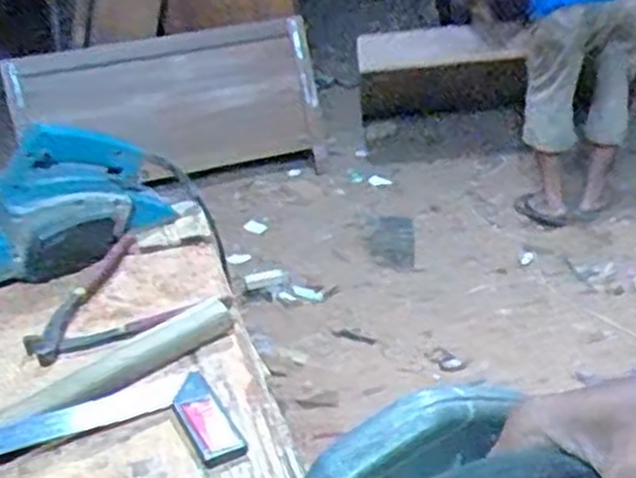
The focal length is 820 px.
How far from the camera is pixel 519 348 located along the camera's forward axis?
2093 mm

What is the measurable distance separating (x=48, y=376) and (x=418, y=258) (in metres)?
1.846

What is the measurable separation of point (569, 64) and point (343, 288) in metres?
0.968

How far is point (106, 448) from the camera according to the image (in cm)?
77.6

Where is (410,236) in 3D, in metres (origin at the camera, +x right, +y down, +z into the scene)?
(0.313, -0.010, 2.774)

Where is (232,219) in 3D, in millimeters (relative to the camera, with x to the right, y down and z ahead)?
(-305, -68, 2945)

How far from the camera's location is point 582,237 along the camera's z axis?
8.846ft

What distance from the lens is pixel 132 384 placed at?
0.835 meters

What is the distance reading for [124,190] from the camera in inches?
42.17

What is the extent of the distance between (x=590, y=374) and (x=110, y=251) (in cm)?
135.4

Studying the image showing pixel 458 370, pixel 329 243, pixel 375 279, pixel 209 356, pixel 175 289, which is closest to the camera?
pixel 209 356

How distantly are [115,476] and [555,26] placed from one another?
2402 millimetres

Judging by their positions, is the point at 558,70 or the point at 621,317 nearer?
the point at 621,317

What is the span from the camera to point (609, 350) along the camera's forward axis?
6.727ft

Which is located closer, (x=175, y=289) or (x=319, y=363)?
(x=175, y=289)

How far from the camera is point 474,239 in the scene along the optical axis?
2774mm

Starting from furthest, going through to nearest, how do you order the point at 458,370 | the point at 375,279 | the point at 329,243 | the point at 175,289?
the point at 329,243 → the point at 375,279 → the point at 458,370 → the point at 175,289

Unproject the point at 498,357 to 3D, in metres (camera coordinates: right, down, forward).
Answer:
(0.455, 0.299, 2.061)

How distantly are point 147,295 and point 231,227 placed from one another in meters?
1.924

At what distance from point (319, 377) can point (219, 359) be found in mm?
1174

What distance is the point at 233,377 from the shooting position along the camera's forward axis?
0.850 meters

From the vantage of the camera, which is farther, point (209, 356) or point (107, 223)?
point (107, 223)

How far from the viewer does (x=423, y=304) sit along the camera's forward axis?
7.753 feet
